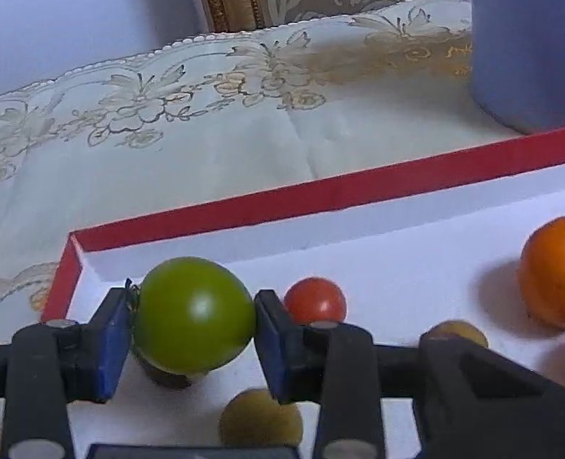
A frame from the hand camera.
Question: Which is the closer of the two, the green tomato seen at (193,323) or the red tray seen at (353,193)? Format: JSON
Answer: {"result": "green tomato"}

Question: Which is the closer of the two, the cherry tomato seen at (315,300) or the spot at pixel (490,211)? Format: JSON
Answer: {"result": "cherry tomato seen at (315,300)"}

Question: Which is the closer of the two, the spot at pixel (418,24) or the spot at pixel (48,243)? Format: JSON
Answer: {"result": "spot at pixel (48,243)"}

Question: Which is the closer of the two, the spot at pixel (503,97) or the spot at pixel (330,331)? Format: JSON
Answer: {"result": "spot at pixel (330,331)"}

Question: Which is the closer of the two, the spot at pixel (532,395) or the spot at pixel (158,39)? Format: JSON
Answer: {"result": "spot at pixel (532,395)"}

